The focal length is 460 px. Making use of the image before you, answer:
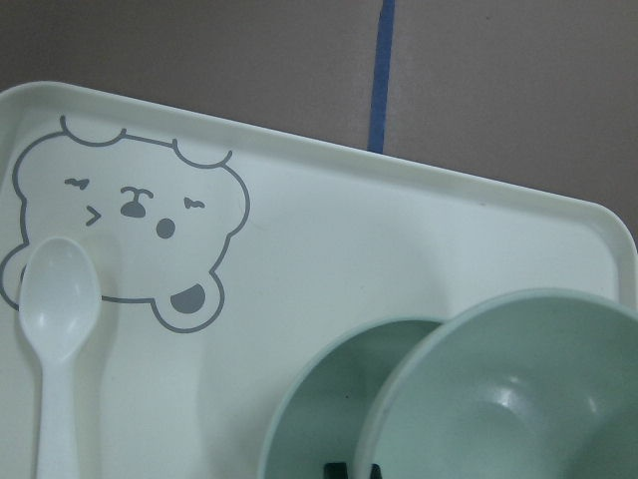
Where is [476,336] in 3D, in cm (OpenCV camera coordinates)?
(6.2, 3.7, 18.4)

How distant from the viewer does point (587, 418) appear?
0.639 feet

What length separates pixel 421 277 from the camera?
268mm

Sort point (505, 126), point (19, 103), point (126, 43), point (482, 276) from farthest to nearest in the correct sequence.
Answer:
point (505, 126)
point (482, 276)
point (126, 43)
point (19, 103)

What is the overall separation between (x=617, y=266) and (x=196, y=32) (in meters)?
0.301

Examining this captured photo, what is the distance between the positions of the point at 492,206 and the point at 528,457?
148 millimetres

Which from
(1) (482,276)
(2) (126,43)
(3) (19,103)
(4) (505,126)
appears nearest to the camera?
(3) (19,103)

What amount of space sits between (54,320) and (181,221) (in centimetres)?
7.4

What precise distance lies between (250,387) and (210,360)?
2.4cm

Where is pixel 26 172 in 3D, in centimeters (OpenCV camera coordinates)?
(-14.2, -3.4, 22.4)

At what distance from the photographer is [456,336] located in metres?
0.182

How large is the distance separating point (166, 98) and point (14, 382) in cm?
15.6

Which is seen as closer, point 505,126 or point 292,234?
point 292,234

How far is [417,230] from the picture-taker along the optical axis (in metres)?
0.273

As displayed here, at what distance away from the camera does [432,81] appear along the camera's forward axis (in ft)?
0.973

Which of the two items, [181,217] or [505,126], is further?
[505,126]

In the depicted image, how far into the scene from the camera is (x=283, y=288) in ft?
0.807

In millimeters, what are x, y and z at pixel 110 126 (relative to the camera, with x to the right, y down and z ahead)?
(-108, -60, 238)

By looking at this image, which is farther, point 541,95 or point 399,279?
point 541,95

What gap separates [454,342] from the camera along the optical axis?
0.183m

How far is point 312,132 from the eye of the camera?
268 millimetres

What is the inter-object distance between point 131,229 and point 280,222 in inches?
2.99

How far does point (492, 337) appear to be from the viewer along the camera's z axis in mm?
186
